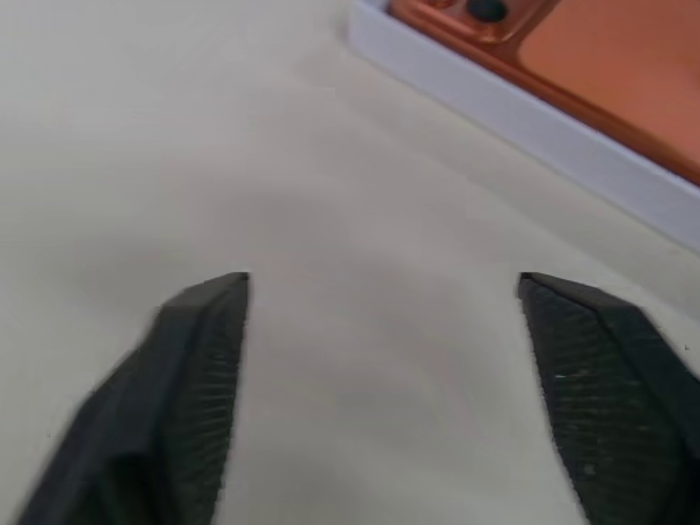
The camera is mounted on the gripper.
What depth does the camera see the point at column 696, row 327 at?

The point at column 696, row 327 sits about 6.5 in away.

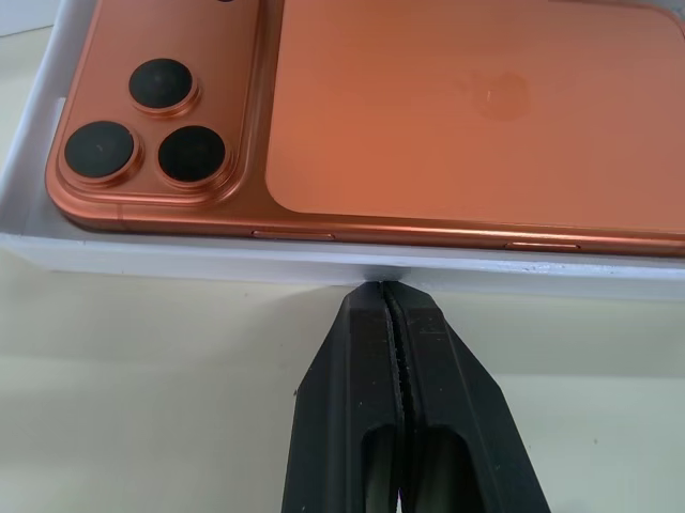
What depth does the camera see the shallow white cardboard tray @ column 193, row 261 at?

The shallow white cardboard tray @ column 193, row 261 sits about 3.6 in away.

